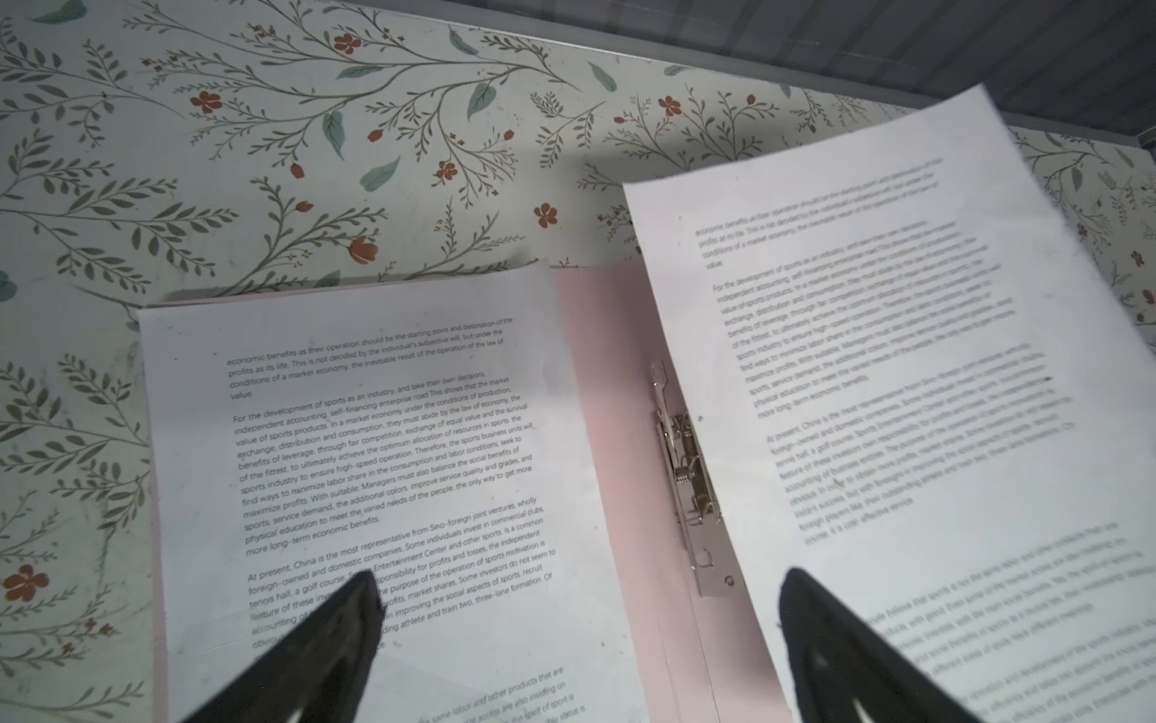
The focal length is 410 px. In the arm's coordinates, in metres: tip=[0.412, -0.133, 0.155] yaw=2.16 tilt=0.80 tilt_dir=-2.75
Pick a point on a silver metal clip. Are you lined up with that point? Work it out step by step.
Silver metal clip: pixel (696, 503)
Going straight down, the gripper lands at: (523, 542)
Offset right in the picture ≈ 0.102 m
Offset up in the picture ≈ 0.019 m
Picture right, in the arm's axes = (cos(yaw), sin(yaw)) = (cos(2.16), sin(2.16)) = (-0.556, 0.831)
Picture up, in the arm's axes = (-sin(yaw), cos(yaw)) = (-0.831, -0.556)
Move = offset right · picture right + offset up · picture up = 0.102 · (-0.556, 0.831) + 0.019 · (-0.831, -0.556) = (-0.073, 0.074) m
New position = tip + move = (0.412, -0.133) + (-0.073, 0.074) = (0.339, -0.059) m
Distance to move = √((-0.073)² + 0.074²) = 0.104 m
Lined up (within 0.02 m)? 0.104 ≥ 0.02, so no
